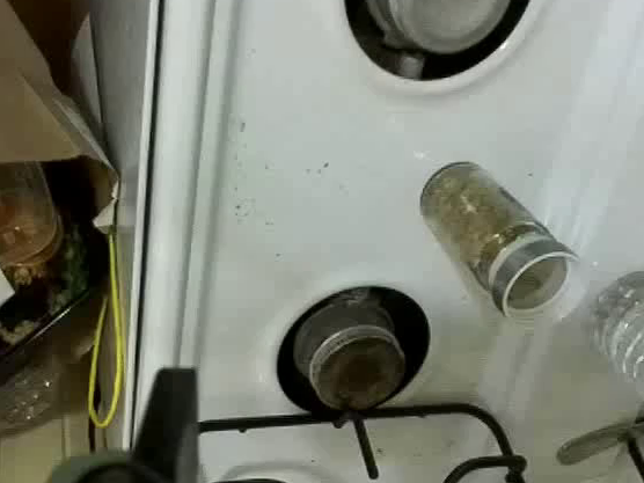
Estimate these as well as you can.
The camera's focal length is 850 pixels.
Operator: Report the depth value at point (319, 55).
Robot: The camera sees point (319, 55) at a depth of 43.1 cm.
Operator: Please determine whether point (449, 246) is closer to the camera than point (397, 430).
Robot: Yes.
Operator: How far off is point (319, 55) from point (227, 38)?
Robot: Point (227, 38) and point (319, 55) sit about 5.1 cm from each other.
Operator: Identify the one closer to the camera: point (285, 426) or point (279, 196).
Robot: Of point (285, 426) and point (279, 196), nearest the camera position is point (279, 196).
Operator: Give an estimate of the distance between point (397, 430) and point (449, 246).
Robot: The distance of point (397, 430) from point (449, 246) is about 17.2 cm.
Operator: From this vantage point, how far off is point (543, 253)?
Robot: Looking through the camera, point (543, 253) is about 41.6 cm away.
